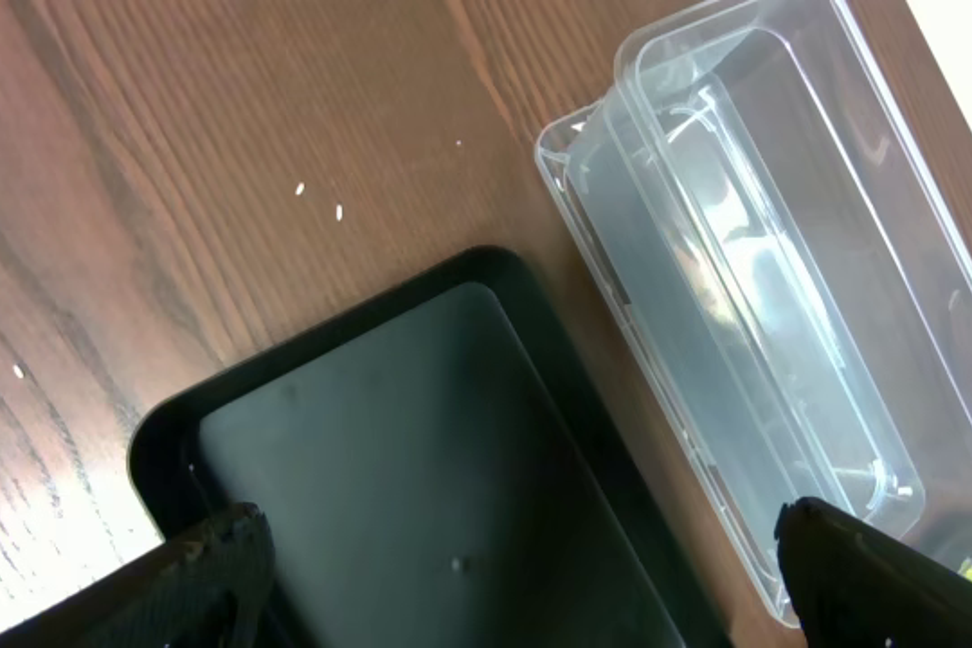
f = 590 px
[request] If you want to line up with the matte black tray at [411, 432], is it a left or a right move?
[reply] Left
[request] Would moving the gripper 15 inches in its pointing direction leave it still before the matte black tray?
[reply] Nope
